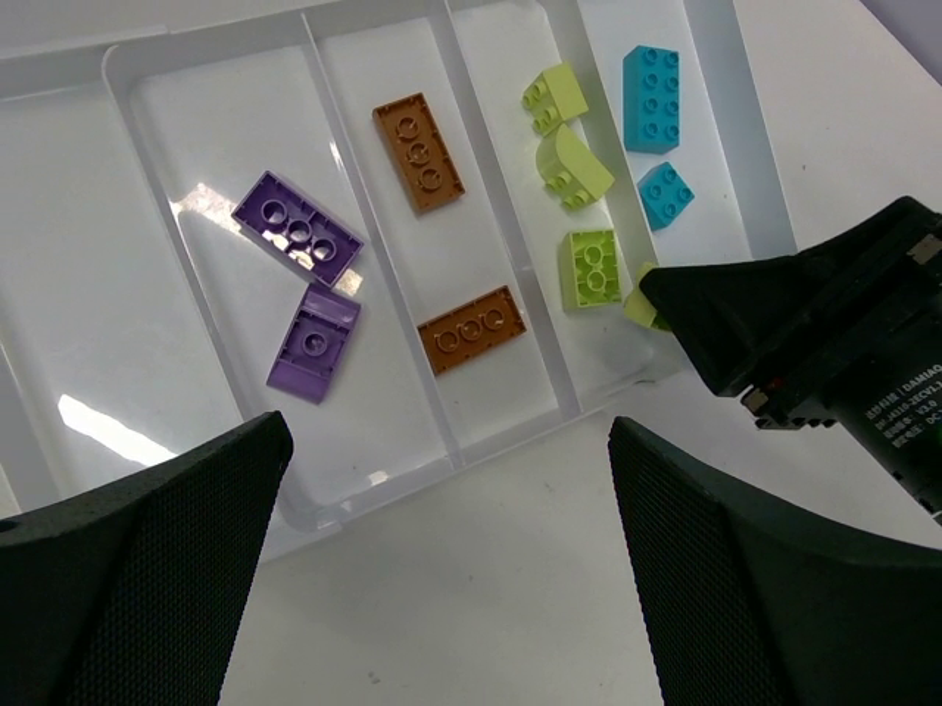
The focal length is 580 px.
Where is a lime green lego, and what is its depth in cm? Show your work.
Location: (570, 169)
Opposite edges: (543, 140), (595, 199)
Size in pixels = √((595 - 543)² + (199 - 140)²) = 79 px
Actual size ≈ 4.9 cm
Distance = focal length × actual size / size in pixels = 580 × 4.9 / 79 = 36.0 cm
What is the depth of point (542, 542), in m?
0.383
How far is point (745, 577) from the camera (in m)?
0.077
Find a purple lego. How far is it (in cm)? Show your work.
Location: (283, 221)
Opposite edges: (248, 194), (346, 267)
Size in pixels = √((346 - 248)² + (267 - 194)²) = 122 px
Actual size ≈ 6.3 cm
Distance = focal length × actual size / size in pixels = 580 × 6.3 / 122 = 30.0 cm
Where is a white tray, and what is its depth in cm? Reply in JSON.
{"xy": [144, 315], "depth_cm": 31.2}
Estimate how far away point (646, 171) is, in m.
0.397
